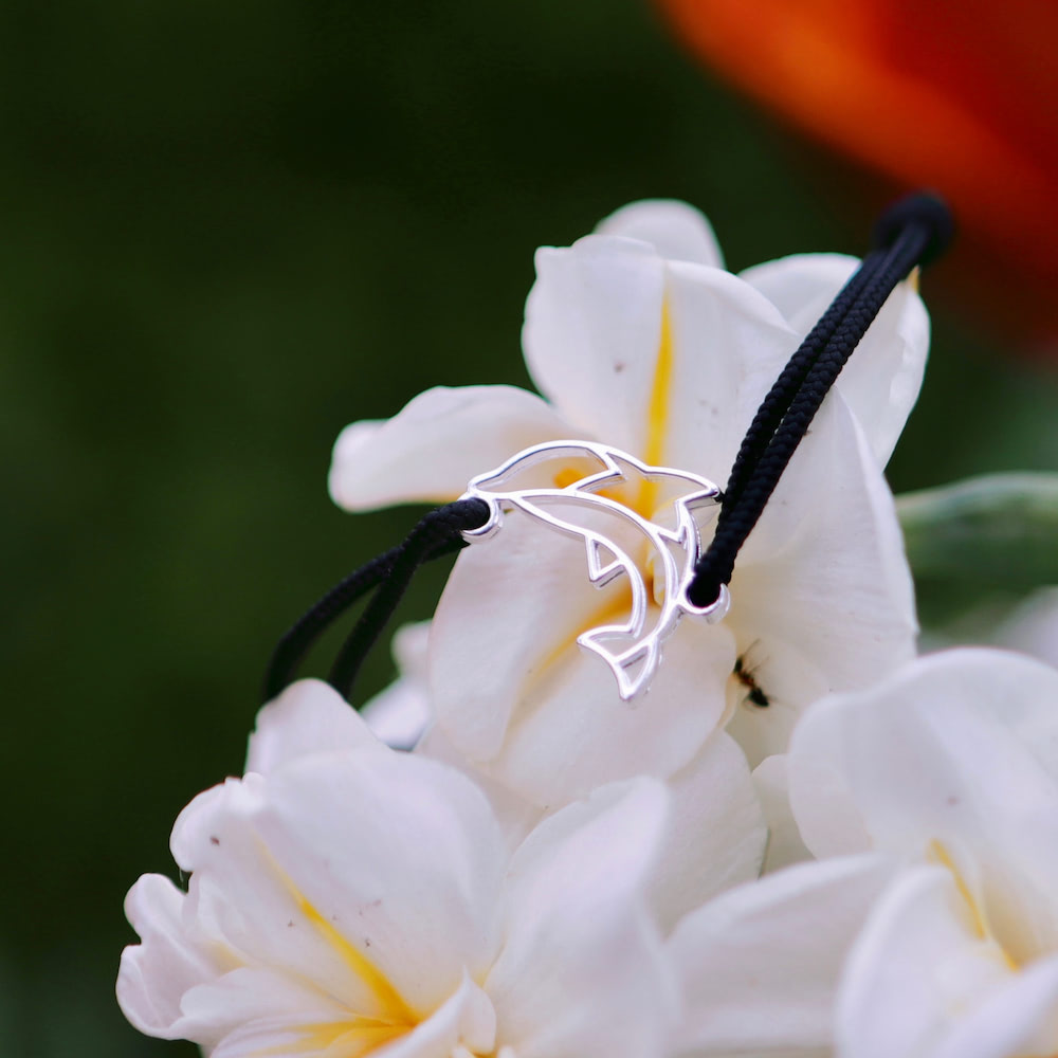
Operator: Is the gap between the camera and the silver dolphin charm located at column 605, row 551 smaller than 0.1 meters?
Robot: No.
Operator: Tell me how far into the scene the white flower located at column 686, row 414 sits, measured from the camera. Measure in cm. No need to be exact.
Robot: About 15 centimeters.
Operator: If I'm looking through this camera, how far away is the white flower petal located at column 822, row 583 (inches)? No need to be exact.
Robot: 5 inches, roughly.
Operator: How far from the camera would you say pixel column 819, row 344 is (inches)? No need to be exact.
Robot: About 6 inches from the camera.
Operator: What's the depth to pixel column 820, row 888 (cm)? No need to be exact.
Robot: Around 12 centimeters.
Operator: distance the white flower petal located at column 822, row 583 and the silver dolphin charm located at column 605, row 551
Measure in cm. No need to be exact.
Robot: Approximately 2 centimeters.
